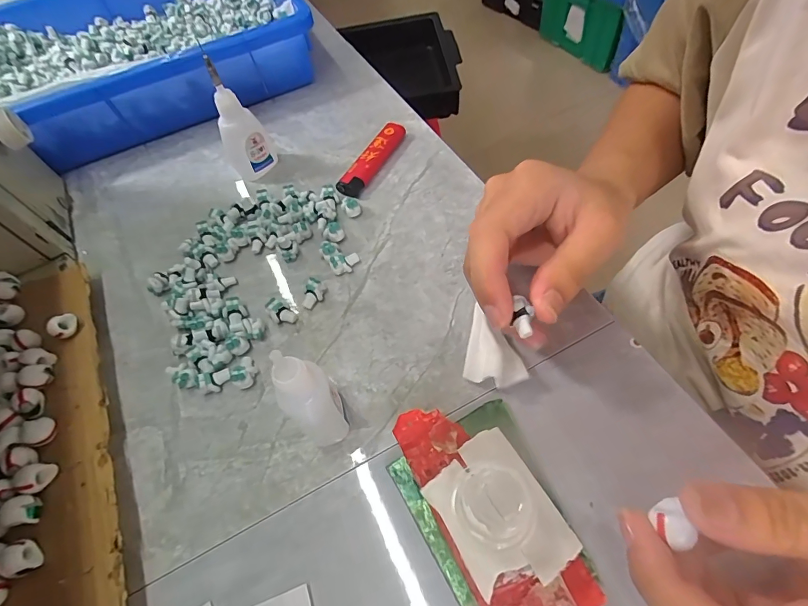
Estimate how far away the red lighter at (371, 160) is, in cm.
32.1
